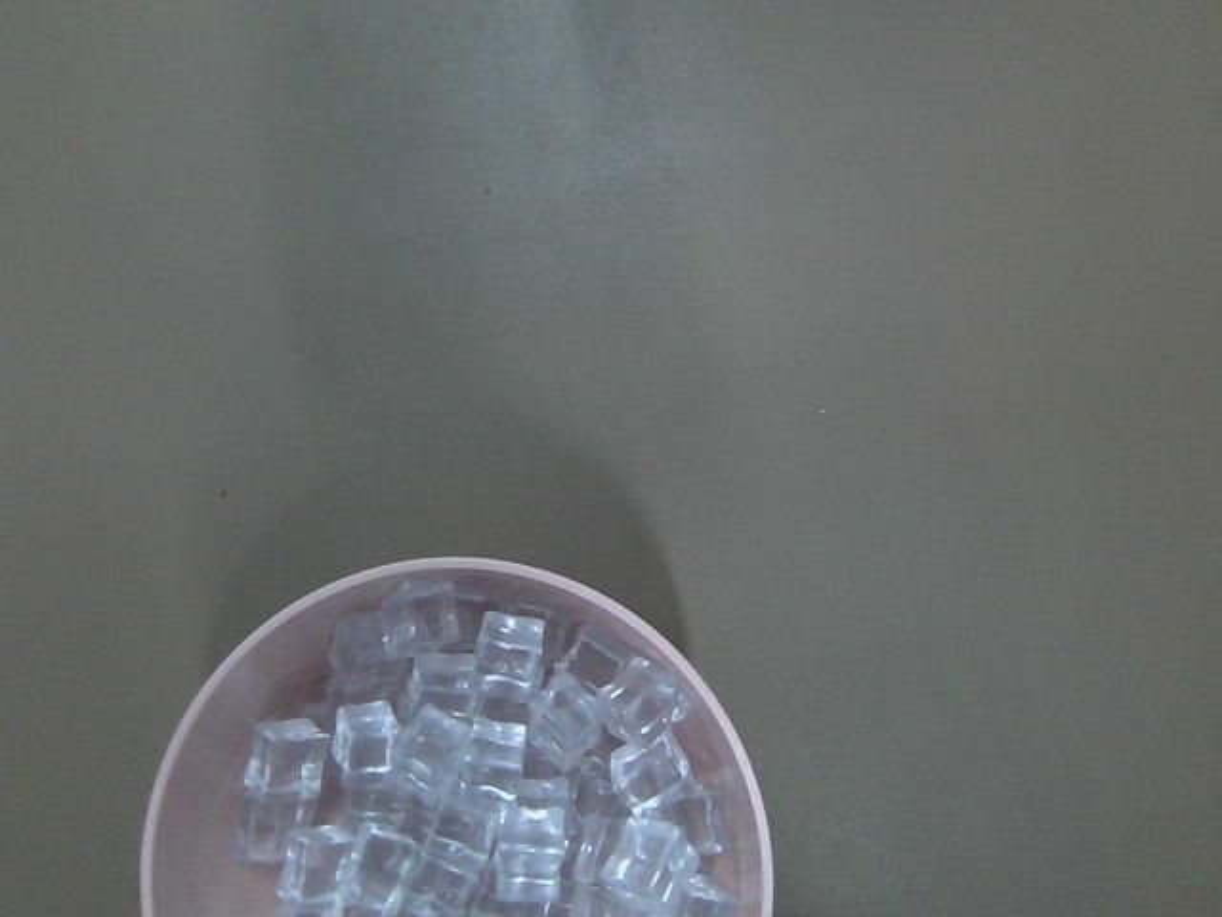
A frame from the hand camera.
Is the ice seen at x=646, y=774 more than 40 millimeters in width?
1) No 2) Yes
1)
The ice seen at x=646, y=774 is how far from the camera?
1) 311 millimeters 2) 479 millimeters
1)
